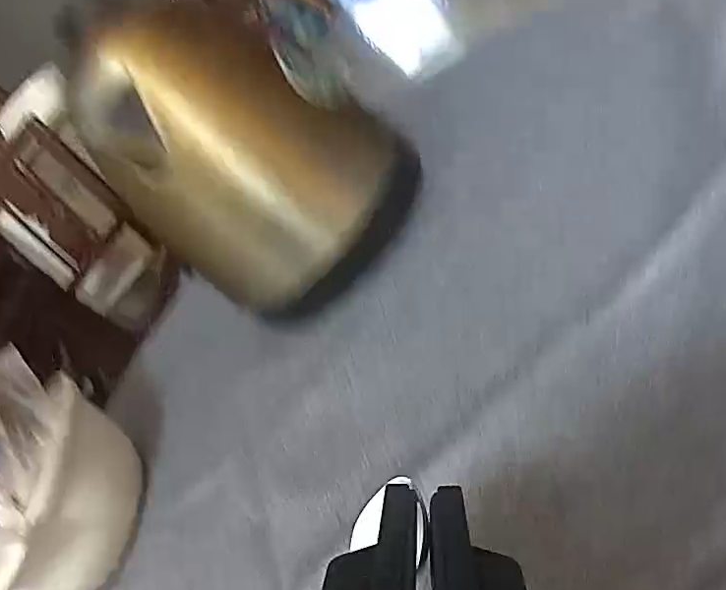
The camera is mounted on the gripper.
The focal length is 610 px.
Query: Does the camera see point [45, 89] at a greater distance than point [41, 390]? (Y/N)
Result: Y
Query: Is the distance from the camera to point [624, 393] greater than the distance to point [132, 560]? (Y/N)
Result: N
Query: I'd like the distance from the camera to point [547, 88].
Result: around 13.3 inches
